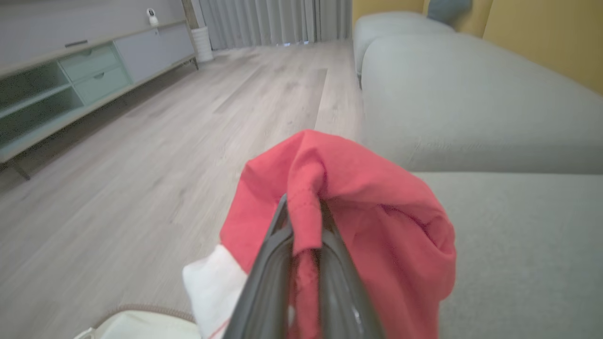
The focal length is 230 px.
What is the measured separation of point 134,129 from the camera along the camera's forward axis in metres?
1.50

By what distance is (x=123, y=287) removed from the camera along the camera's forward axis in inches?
25.62

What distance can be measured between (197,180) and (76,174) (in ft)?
2.39

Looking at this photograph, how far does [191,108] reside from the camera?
167.1 cm

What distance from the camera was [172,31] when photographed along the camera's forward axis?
214.9 centimetres

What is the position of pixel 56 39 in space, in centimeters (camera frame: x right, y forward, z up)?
(-172.5, 149.3, 99.1)

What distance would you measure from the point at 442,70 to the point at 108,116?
222.8 cm

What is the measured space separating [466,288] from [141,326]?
1.935 feet

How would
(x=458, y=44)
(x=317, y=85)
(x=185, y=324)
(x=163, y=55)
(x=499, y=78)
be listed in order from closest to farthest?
(x=185, y=324) → (x=499, y=78) → (x=458, y=44) → (x=317, y=85) → (x=163, y=55)

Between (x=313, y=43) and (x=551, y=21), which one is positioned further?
(x=313, y=43)

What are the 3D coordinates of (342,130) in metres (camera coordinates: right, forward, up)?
(0.213, 1.211, 0.259)

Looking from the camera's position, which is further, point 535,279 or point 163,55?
point 163,55

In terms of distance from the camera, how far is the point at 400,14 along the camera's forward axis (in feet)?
5.93

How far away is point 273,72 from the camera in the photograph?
217.9 cm

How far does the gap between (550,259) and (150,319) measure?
64.2 cm

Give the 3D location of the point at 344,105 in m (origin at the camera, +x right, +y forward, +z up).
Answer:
(0.266, 1.456, 0.474)

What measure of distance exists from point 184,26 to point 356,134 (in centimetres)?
232.5

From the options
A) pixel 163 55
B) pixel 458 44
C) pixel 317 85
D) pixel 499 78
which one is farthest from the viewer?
pixel 163 55

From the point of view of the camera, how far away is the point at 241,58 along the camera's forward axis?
2.80 meters

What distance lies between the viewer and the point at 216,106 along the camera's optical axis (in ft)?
5.41

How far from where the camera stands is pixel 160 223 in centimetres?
83.3

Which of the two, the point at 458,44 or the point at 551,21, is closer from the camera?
the point at 551,21

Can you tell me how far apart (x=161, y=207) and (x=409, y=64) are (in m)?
1.06
